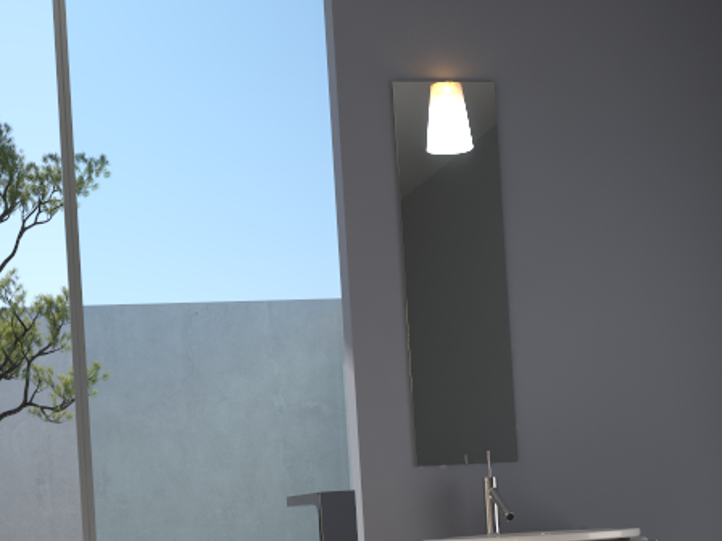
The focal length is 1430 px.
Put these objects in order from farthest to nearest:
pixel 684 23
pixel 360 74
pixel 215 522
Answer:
pixel 684 23, pixel 360 74, pixel 215 522

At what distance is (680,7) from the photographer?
5217mm

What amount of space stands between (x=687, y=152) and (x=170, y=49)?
5.90 ft

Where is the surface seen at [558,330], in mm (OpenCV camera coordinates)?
(660, 207, 4877)

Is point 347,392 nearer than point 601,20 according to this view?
Yes

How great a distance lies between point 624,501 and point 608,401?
13.5 inches

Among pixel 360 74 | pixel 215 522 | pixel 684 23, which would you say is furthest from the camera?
pixel 684 23

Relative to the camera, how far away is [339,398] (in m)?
4.75

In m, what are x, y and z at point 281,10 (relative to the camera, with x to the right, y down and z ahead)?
(-0.27, -0.85, 4.94)

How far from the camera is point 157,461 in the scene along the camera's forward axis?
4.55 meters

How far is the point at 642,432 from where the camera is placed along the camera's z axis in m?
4.89

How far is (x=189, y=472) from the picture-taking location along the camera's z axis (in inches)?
180

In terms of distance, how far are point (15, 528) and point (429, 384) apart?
20.0 feet

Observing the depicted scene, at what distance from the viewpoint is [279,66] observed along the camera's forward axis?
490cm

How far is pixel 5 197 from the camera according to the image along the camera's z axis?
6.95m

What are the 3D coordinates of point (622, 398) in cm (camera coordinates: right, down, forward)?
(88, 44, 490)

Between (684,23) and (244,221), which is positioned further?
(684,23)

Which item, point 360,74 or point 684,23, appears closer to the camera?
point 360,74

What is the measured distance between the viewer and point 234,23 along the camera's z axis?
4.89 m

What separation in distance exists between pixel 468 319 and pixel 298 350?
1.86ft

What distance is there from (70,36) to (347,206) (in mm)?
1050

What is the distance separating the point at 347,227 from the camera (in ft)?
15.6

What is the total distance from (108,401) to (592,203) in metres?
1.77
